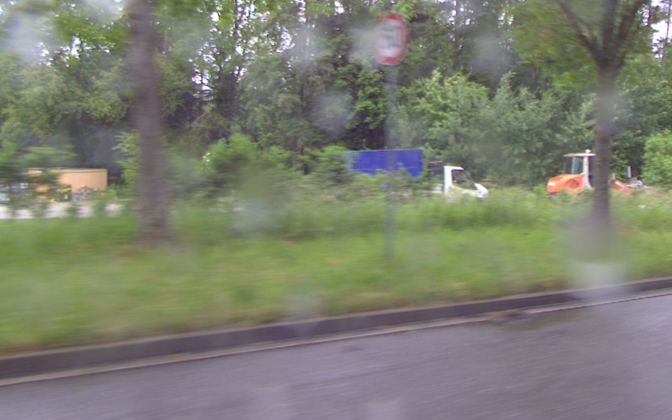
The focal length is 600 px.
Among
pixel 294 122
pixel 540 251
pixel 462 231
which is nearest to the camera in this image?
pixel 540 251

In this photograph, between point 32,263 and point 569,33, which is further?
point 569,33

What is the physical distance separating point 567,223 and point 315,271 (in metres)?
7.34

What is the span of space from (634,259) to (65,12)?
1036cm

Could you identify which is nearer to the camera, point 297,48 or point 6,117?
point 297,48

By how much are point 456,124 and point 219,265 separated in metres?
29.5

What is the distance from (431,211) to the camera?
1193 centimetres

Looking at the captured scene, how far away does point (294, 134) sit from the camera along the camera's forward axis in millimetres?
43074

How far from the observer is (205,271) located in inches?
251

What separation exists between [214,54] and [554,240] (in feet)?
153

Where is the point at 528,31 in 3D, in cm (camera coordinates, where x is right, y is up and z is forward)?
(392, 348, 1203)

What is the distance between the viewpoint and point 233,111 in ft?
178

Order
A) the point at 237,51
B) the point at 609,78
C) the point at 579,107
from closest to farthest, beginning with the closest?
the point at 609,78
the point at 579,107
the point at 237,51

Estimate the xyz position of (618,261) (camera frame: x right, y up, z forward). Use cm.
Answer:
(374, -65, 804)

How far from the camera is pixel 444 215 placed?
38.2ft

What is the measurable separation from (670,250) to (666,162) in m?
11.4

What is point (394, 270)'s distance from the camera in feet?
22.0

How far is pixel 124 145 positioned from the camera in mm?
48820

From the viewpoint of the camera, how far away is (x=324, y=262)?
680 centimetres

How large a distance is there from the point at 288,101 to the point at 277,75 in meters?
2.34

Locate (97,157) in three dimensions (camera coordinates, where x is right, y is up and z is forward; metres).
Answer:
(-25.21, 5.32, 62.62)

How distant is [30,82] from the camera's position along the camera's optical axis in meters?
48.2

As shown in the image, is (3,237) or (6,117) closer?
(3,237)
